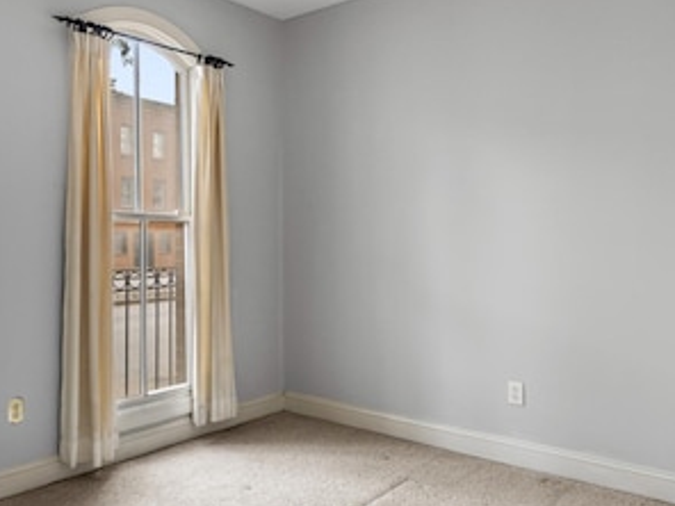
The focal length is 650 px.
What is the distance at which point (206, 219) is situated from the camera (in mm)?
3806

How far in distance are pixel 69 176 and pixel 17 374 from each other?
0.98 m

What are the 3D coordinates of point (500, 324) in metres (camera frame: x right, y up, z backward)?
(0.84, -0.39, -3.67)

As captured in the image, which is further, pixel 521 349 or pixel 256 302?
pixel 256 302

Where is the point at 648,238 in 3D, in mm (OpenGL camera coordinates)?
(1385, 66, -3260)

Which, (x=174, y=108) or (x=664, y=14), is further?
(x=174, y=108)

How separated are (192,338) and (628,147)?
8.13 ft

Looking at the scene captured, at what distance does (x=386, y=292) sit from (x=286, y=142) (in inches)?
49.9

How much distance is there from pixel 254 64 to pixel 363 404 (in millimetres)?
2317

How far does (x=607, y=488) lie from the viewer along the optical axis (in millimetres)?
3336

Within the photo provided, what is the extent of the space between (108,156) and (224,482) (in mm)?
1734

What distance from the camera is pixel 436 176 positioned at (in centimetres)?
388

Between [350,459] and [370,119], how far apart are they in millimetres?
2018

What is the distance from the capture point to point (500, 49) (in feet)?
12.0

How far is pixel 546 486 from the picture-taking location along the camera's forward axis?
3322mm

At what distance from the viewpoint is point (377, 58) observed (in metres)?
4.08

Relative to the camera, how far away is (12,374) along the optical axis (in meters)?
2.81

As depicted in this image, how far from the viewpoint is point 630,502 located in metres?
3.18

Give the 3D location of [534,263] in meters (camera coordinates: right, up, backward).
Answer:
(0.98, -0.05, -3.56)

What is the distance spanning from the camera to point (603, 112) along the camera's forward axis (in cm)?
337

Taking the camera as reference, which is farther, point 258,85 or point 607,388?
point 258,85
